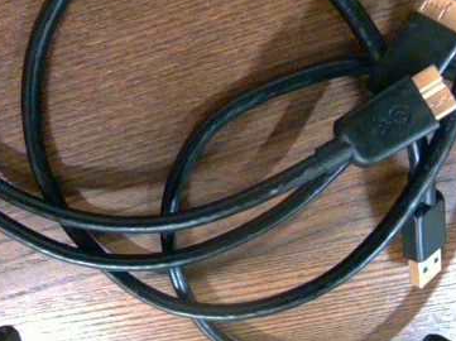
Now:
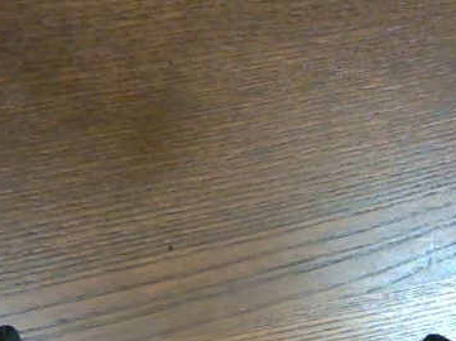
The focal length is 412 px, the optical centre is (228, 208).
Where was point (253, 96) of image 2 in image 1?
out of view
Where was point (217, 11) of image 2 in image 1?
out of view
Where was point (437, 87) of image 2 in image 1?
[185, 34]
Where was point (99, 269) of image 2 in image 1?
out of view
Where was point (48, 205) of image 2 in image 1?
out of view
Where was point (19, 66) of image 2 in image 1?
out of view
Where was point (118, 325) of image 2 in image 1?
out of view
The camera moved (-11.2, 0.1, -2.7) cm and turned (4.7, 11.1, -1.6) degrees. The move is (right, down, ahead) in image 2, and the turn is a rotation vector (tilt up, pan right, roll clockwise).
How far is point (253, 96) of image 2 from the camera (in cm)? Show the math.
Match in image 1: out of view, so can't triangulate
Depth: about 14.0 cm
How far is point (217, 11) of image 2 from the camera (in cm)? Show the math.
Match in image 1: out of view, so can't triangulate
Depth: about 13.2 cm
